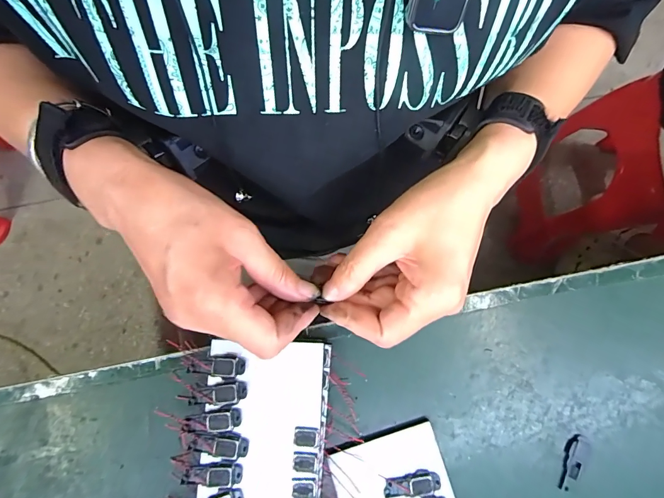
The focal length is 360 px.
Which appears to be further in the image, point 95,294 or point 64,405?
point 95,294

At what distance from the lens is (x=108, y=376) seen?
275 mm

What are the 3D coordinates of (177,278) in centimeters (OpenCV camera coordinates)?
(-7.8, 1.5, 18.0)

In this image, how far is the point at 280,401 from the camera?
0.252 metres

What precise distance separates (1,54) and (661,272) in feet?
1.661

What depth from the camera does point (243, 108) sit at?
0.199 meters

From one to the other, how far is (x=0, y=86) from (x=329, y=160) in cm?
22.9

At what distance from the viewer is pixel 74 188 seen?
0.207 metres

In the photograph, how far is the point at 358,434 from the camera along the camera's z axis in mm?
265

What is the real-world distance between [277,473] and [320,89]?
0.247m

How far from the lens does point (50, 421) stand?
0.268 meters

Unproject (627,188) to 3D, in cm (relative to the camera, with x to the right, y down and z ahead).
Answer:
(56.5, -11.5, 68.1)

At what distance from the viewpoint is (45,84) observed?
254mm

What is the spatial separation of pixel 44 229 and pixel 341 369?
1064mm

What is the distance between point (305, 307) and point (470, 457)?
0.572ft

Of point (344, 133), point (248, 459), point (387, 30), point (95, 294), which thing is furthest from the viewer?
point (95, 294)

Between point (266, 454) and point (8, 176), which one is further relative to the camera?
point (8, 176)

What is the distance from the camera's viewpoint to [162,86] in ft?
0.598

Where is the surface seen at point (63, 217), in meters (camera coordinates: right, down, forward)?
(-0.747, -0.089, 0.992)

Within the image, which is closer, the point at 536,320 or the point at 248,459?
the point at 248,459

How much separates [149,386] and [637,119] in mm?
859

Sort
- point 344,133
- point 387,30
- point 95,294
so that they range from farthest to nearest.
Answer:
point 95,294 → point 344,133 → point 387,30

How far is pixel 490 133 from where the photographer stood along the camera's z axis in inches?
8.91
